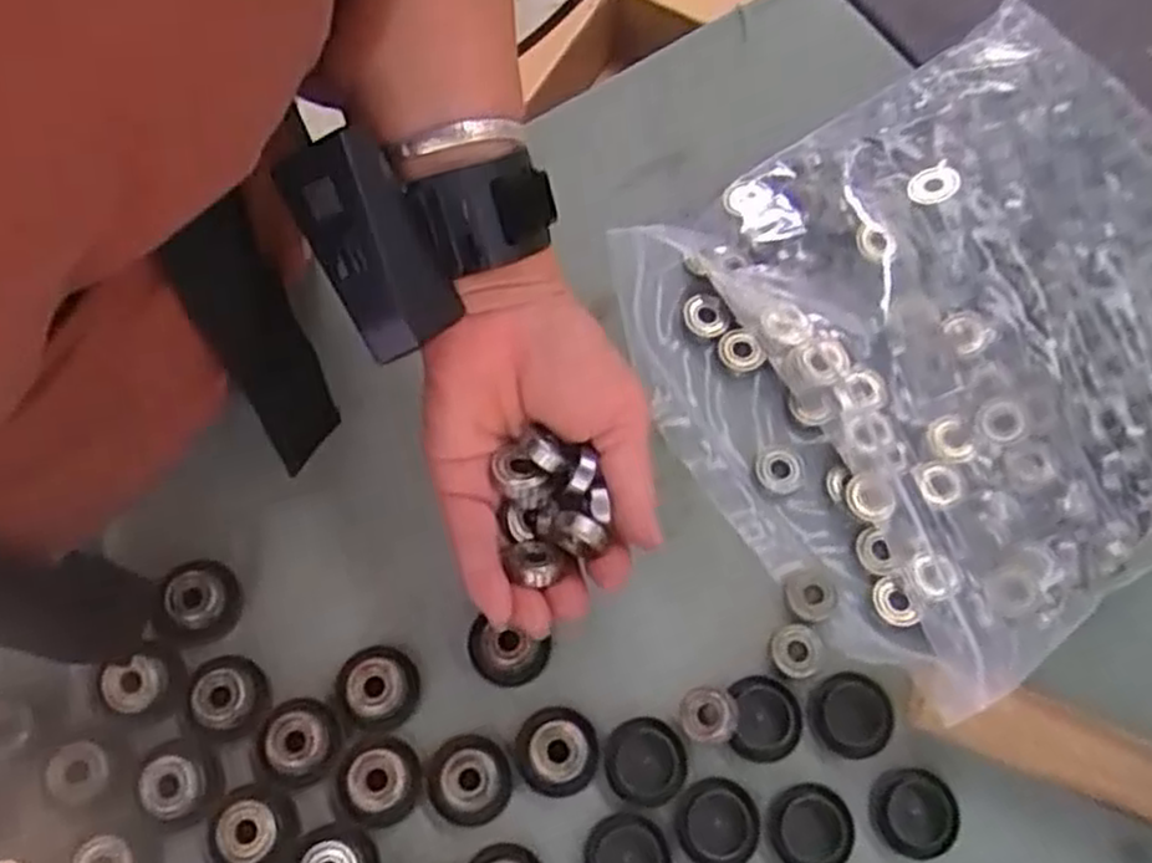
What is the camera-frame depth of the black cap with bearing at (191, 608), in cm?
37.8
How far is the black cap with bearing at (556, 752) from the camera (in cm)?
36.4
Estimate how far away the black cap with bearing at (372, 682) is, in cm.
37.0
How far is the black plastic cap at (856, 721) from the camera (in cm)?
37.4
